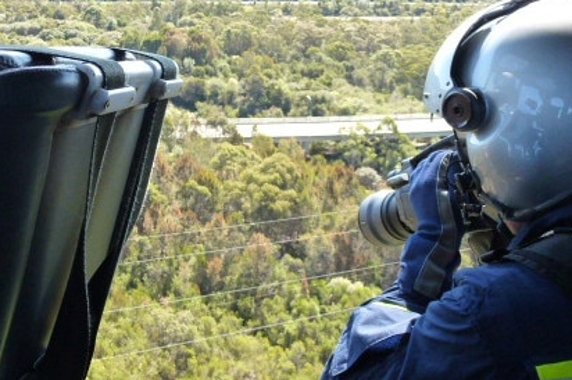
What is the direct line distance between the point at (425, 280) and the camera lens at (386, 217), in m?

0.19 metres

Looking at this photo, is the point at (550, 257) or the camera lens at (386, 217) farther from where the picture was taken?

the camera lens at (386, 217)

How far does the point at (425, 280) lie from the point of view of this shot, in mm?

1793 millimetres

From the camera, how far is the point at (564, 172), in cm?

167 centimetres

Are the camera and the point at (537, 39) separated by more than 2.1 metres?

nope

